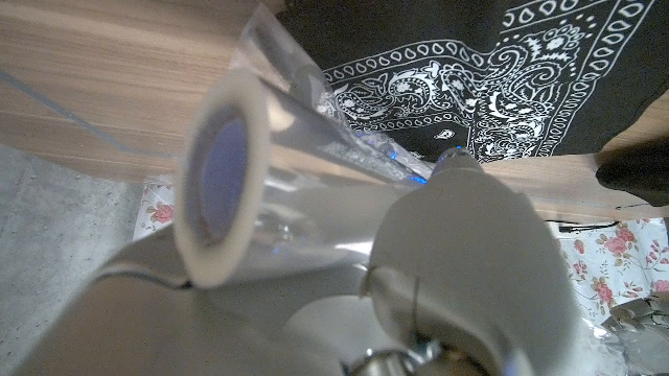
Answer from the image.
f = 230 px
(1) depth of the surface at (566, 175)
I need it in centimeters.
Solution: 38.1 centimeters
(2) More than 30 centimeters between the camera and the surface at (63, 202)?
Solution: Yep
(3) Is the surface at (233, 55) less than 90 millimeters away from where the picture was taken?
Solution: Nope
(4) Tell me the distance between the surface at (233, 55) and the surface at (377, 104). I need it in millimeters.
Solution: 128 millimeters
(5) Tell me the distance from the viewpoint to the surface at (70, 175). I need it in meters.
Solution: 0.526 meters
